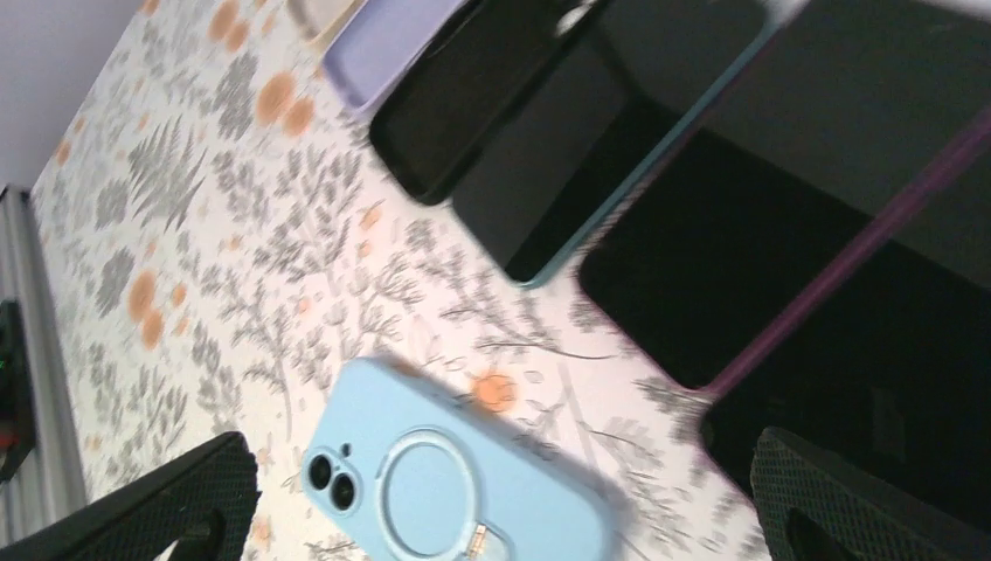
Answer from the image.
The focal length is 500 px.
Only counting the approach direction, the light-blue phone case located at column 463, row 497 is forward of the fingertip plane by 7.4 centimetres.
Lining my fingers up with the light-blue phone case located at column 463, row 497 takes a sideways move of 1.8 centimetres left.
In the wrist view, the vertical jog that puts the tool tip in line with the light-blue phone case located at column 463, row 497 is 9.3 centimetres down.
